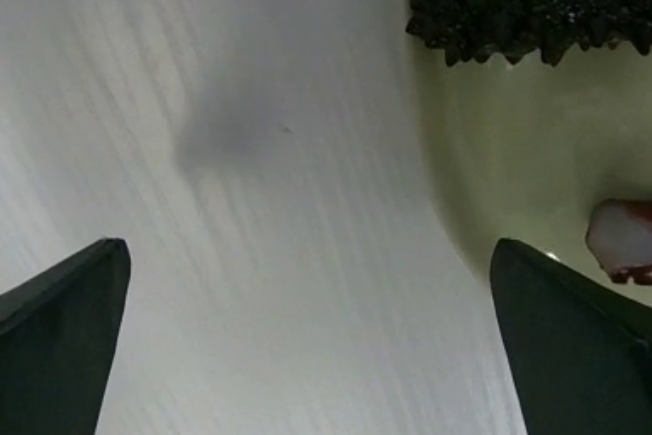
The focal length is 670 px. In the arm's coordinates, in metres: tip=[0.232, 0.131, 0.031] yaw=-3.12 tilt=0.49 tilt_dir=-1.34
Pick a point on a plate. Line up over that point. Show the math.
Plate: pixel (530, 141)
Where the gripper would land: (319, 208)
Offset right in the picture ≈ 0.051 m
Offset up in the picture ≈ 0.021 m
Picture right, in the arm's axes = (cos(yaw), sin(yaw)) = (cos(-3.12), sin(-3.12)) = (-1.000, -0.022)
Picture up, in the arm's axes = (-sin(yaw), cos(yaw)) = (0.022, -1.000)
Move = offset right × picture right + offset up × picture up = 0.051 × (-1.000, -0.022) + 0.021 × (0.022, -1.000) = (-0.051, -0.022) m
Target = tip + move = (0.232, 0.131) + (-0.051, -0.022) = (0.181, 0.109) m
Distance to move = √((-0.051)² + (-0.022)²) = 0.056 m
Lined up before moving (within 0.02 m)? 0.056 ≥ 0.02, so no
